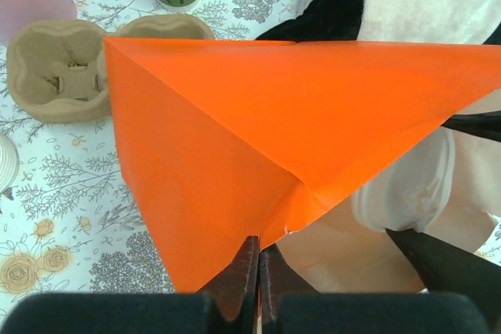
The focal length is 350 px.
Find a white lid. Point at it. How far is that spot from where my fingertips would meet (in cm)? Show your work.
Where the fingertips would meet: pixel (261, 239), depth ≈ 14.9 cm
White lid: pixel (400, 200), depth ≈ 21.6 cm
Forward = object depth - fingertip depth = 21.6 - 14.9 = 6.7 cm
Right of the fingertips ≈ 8.7 cm
Down from the fingertips ≈ -1.6 cm
Distance = sqrt(forward^2 + right^2 + down^2) = sqrt(6.7^2 + 8.7^2 + (-1.6)^2) = 11.1 cm
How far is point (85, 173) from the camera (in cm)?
40.8
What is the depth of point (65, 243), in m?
0.39
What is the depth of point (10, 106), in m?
0.41
